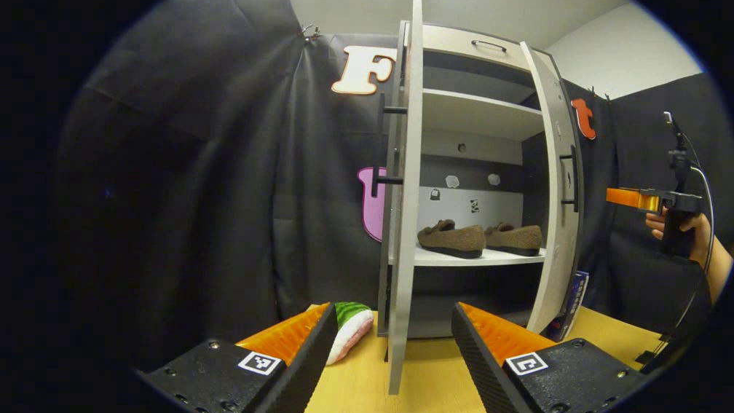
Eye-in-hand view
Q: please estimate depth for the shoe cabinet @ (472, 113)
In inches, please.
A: 22.6 inches.
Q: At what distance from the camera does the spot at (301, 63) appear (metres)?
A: 0.818 metres.
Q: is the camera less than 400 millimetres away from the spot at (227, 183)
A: No.
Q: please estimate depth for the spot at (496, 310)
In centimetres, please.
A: 51.3 centimetres.
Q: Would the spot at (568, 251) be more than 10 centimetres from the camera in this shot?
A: Yes.
